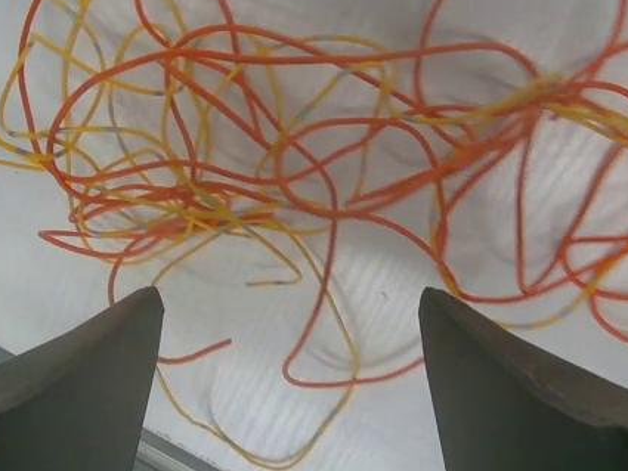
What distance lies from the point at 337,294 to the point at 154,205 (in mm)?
75

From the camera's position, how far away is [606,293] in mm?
192

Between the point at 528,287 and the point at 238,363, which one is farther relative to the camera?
the point at 238,363

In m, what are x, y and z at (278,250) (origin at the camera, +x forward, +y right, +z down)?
(0.208, -0.013, 0.005)

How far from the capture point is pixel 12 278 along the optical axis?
0.762 feet

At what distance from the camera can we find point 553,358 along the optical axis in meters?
0.100

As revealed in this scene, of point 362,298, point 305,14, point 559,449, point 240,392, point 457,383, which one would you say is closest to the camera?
point 559,449

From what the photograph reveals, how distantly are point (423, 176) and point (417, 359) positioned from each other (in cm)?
6.7

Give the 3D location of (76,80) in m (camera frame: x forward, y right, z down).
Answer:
(0.203, -0.085, -0.056)

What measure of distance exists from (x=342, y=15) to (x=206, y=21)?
45 millimetres

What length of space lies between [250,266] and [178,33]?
0.278ft

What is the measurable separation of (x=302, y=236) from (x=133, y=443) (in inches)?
3.87

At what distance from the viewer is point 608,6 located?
0.559 feet

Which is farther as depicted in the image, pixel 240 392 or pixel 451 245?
pixel 240 392

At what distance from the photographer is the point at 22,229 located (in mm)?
225

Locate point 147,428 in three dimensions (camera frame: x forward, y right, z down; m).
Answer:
(0.243, -0.072, 0.083)

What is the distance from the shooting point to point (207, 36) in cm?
19.1

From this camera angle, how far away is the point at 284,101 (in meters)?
0.193

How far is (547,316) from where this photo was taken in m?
0.198

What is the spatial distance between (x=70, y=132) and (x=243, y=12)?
0.078m

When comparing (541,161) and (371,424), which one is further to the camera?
(371,424)

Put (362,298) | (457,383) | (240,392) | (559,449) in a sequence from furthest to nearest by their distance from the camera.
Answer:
(240,392)
(362,298)
(457,383)
(559,449)

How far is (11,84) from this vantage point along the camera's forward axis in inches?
8.18
